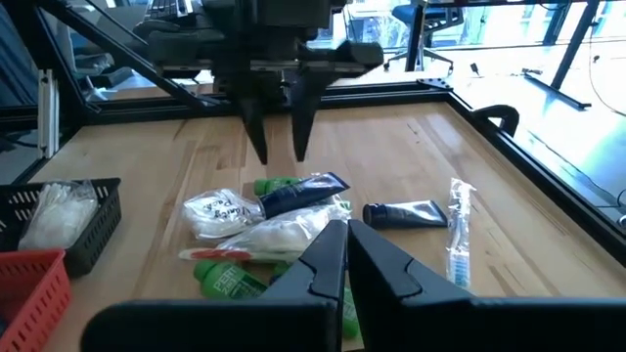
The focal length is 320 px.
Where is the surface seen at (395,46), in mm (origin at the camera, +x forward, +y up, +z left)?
(3462, 1418, -836)

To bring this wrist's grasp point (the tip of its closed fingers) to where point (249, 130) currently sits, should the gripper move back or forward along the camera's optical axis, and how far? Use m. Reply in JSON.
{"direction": "forward", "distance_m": 0.141}

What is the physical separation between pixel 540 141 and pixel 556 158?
0.719 ft

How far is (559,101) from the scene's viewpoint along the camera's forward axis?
2633 mm

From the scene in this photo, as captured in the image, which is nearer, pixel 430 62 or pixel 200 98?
pixel 200 98

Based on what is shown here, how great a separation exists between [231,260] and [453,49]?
3.776 m

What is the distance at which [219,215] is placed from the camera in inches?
13.73

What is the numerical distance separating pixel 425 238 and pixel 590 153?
7.605 feet

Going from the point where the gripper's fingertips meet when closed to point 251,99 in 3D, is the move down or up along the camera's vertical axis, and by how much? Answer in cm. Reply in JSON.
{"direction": "up", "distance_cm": 7.7}

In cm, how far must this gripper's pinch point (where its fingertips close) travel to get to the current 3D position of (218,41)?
18.8

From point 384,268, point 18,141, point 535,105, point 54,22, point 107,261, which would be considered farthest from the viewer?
point 535,105

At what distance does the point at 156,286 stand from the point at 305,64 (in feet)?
0.853

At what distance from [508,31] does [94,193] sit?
4084mm

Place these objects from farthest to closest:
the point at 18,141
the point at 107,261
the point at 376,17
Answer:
the point at 376,17 > the point at 18,141 > the point at 107,261

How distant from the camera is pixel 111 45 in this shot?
1.711 ft

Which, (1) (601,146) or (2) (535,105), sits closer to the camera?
(1) (601,146)

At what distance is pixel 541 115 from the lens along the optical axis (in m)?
2.434

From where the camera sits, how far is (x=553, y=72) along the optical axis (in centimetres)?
302.6

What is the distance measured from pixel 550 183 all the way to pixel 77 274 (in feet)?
1.870

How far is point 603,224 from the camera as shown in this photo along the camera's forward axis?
356mm

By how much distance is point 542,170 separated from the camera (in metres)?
0.439

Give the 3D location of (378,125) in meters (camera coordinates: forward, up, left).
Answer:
(0.583, 0.092, -0.108)

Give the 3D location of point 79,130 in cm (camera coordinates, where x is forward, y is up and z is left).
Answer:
(57.9, 8.3, 44.4)

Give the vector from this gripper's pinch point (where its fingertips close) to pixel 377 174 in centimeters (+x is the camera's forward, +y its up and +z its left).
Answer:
(35.2, 2.0, -7.3)

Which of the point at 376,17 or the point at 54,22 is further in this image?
the point at 376,17

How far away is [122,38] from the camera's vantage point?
565 mm

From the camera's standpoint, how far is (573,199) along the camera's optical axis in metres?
0.389
